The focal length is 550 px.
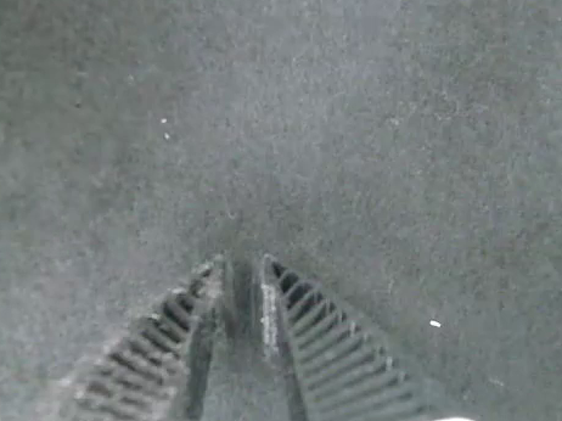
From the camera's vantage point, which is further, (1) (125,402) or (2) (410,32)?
(2) (410,32)

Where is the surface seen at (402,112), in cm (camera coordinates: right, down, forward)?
(2.8, -2.3, 12.9)

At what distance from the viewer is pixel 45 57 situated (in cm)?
11.6

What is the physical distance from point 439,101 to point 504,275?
0.150ft

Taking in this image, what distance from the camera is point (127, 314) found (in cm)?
12.6

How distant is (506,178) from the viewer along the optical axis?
0.134 metres

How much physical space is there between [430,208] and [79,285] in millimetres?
83

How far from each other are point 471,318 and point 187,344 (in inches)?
2.95

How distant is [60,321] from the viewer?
0.407ft

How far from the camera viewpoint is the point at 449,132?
0.429ft

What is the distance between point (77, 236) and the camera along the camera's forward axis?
122mm

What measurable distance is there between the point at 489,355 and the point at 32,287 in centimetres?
11.0

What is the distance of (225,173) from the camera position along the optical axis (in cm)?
12.5

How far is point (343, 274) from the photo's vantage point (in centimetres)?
13.2

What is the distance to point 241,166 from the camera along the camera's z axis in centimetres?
12.5

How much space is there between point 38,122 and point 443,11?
0.306 feet

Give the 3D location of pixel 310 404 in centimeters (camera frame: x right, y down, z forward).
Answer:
(0.5, 3.0, 8.6)

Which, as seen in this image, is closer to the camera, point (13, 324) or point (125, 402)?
point (125, 402)

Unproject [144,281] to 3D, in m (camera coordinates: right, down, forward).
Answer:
(-0.031, 0.016, 0.125)

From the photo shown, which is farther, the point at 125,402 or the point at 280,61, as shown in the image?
the point at 280,61
